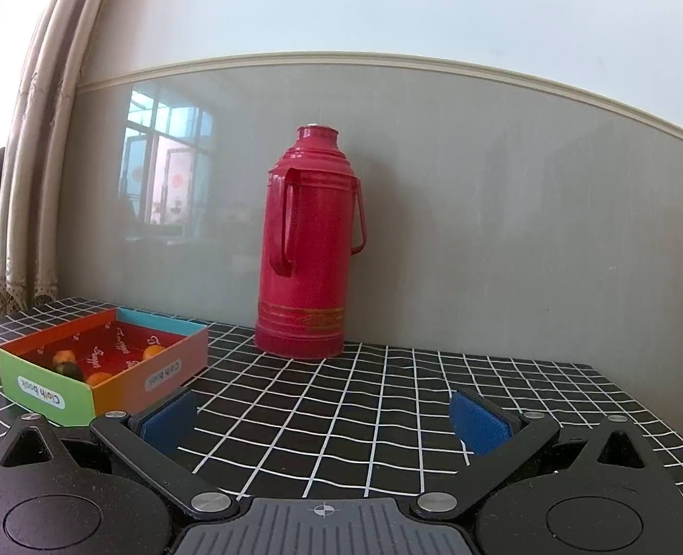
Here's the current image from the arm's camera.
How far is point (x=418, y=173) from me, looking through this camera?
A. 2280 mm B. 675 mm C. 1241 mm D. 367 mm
B
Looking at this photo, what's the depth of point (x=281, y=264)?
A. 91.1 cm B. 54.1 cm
B
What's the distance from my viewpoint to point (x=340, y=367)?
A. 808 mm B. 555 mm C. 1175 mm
B
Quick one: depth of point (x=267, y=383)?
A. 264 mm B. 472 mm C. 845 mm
B
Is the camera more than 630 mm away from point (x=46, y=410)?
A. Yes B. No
B
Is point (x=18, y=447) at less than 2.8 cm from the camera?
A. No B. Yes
A
